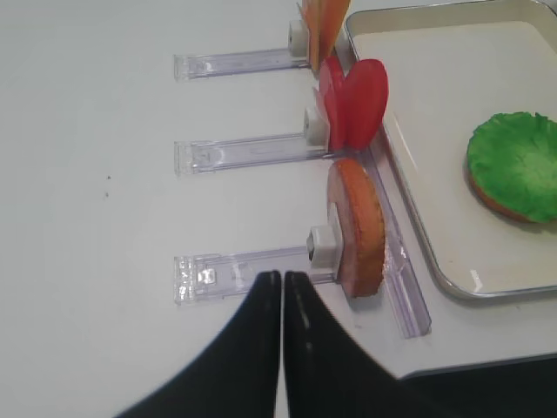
The spot at (8,292) or the spot at (60,400), which one's closer?
The spot at (60,400)
Looking at this photo, what's the depth of the spot at (402,55)?
49.0 centimetres
Please tell me the depth of the spot at (388,238) as seen from the camera.
35.5 centimetres
How far is the spot at (60,400) to the spot at (388,238)?
27.3 centimetres
Measure the spot at (402,55) to the spot at (8,292), straight line.
45.6 centimetres
